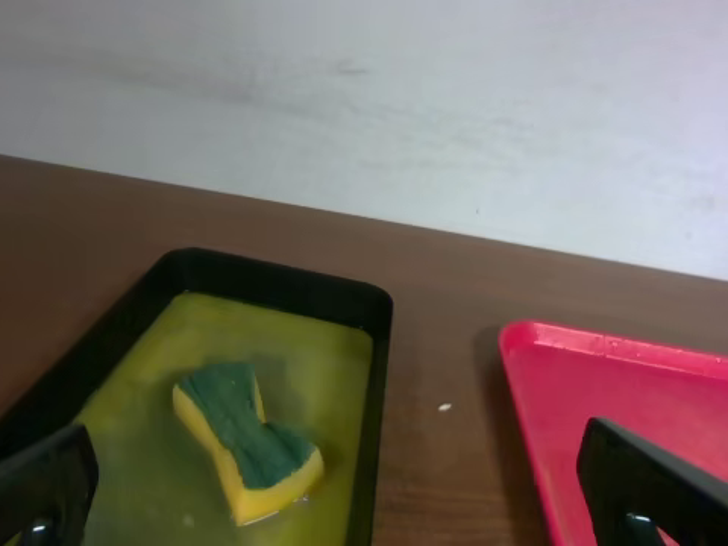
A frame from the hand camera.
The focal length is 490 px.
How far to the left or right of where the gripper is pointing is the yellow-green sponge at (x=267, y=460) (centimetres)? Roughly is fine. My estimate is 4 cm to the left.
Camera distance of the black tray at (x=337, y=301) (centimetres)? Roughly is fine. Somewhere near 41 cm.
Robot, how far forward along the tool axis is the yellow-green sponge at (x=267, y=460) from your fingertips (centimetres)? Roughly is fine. It's 12 cm.
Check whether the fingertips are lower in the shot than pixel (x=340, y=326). Yes.
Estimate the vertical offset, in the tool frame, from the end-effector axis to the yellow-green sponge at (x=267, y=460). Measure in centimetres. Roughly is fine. About 13 cm down.
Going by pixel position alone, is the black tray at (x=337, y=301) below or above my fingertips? The black tray at (x=337, y=301) appears above the fingertips in the picture.
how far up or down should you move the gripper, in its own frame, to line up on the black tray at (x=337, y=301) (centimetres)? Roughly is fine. Shift 13 cm down.
